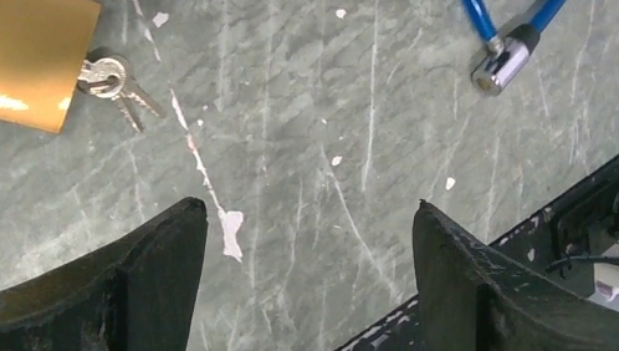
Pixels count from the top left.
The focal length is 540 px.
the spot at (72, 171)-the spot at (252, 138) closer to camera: The spot at (72, 171)
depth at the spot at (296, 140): 341 mm
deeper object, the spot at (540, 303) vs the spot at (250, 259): The spot at (250, 259)
